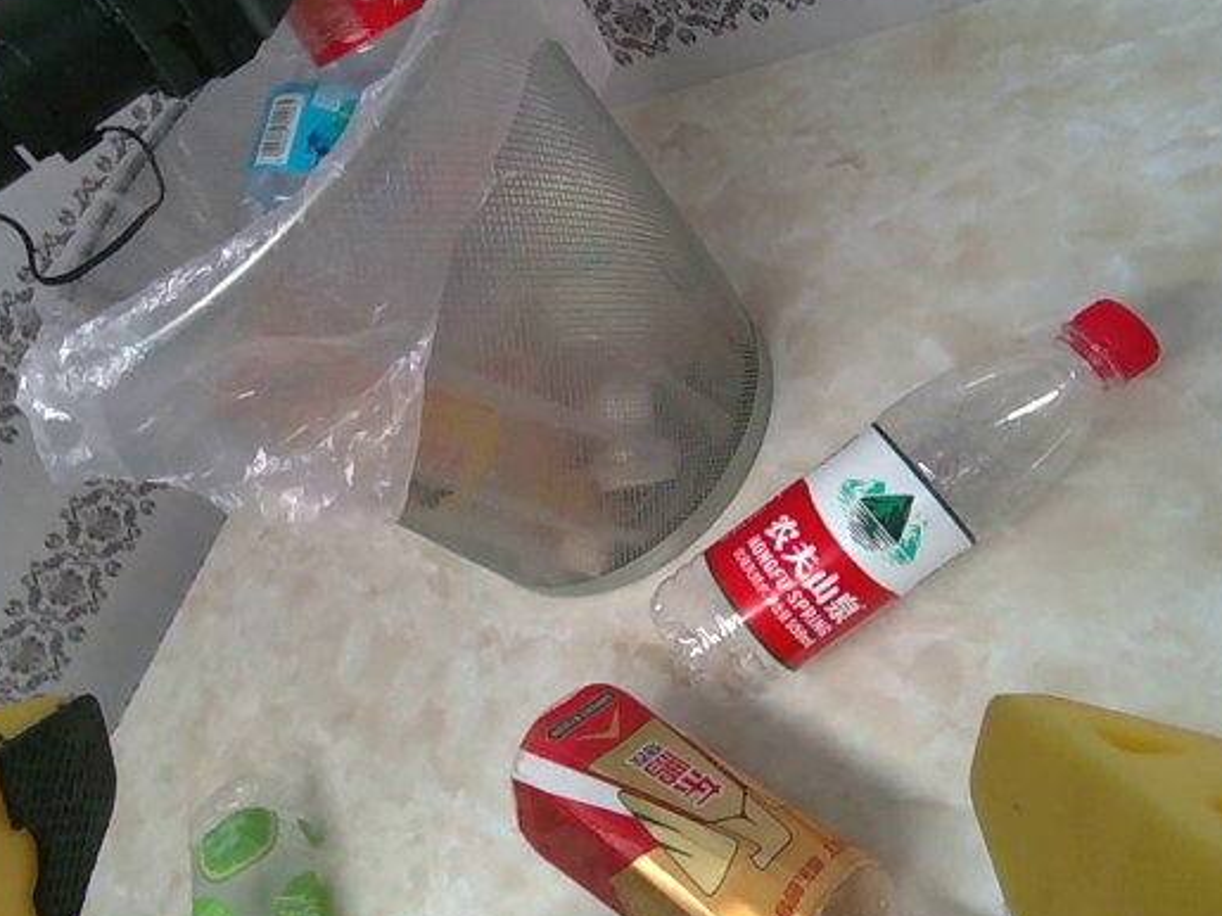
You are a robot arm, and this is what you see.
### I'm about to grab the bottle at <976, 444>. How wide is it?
5.8 cm

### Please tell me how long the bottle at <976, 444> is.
22.5 cm

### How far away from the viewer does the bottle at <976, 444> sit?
36.8 cm

